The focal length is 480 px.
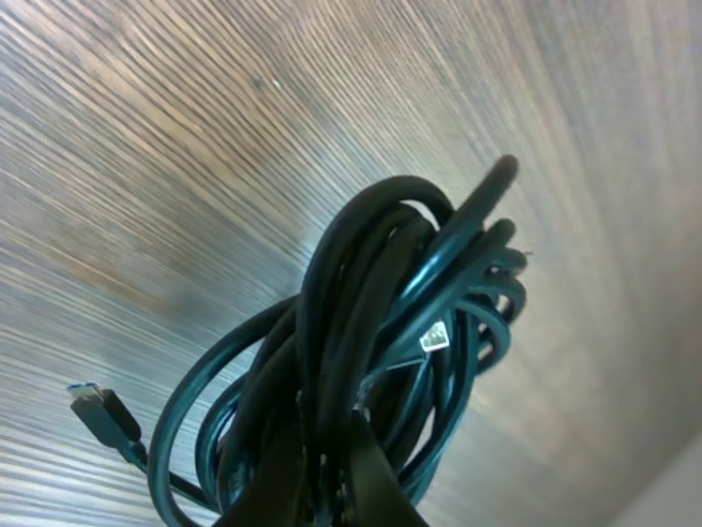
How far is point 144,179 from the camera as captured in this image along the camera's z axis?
16.4 cm

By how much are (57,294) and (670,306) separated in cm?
50.4

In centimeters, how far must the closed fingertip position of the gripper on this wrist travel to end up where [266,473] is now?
3.0

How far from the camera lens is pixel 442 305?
0.10 metres

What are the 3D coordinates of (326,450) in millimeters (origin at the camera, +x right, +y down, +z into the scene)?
(-4, 32, 80)

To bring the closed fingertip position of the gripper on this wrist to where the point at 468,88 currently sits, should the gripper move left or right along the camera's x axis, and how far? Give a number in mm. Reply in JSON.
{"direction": "right", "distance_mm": 59}

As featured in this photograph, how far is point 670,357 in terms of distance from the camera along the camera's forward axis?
1.740 ft

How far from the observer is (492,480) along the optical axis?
1.481 feet

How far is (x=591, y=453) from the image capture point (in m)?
0.56

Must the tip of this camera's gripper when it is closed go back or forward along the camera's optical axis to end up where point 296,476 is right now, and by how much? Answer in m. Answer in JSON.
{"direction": "back", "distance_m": 0.029}

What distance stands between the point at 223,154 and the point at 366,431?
0.414 feet

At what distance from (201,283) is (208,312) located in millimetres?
16

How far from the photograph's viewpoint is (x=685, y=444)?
2.494 ft

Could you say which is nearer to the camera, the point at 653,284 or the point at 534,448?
the point at 653,284

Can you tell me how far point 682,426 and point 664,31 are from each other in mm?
636

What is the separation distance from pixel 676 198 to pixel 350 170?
292mm

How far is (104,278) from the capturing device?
174 mm

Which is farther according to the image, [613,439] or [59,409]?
[613,439]

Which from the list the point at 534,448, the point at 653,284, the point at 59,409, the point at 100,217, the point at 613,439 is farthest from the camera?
the point at 613,439

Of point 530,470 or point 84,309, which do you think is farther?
point 530,470

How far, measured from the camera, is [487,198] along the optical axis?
106 mm

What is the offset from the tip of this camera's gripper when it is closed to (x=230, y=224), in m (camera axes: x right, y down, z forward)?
(-0.043, -0.050, 0.095)

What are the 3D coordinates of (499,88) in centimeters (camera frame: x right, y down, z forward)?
(7.0, -8.3, 22.8)

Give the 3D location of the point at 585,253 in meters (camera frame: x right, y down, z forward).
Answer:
(0.163, -0.007, 0.338)

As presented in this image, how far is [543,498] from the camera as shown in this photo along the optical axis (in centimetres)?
55.2

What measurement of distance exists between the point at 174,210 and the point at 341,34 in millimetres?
90

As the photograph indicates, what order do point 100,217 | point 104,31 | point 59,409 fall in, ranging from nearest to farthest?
1. point 104,31
2. point 100,217
3. point 59,409
